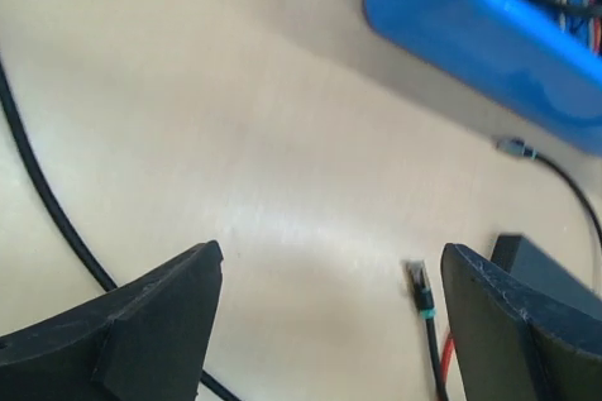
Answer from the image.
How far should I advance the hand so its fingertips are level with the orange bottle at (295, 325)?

I don't see the orange bottle anywhere in the frame.

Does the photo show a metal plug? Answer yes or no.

yes

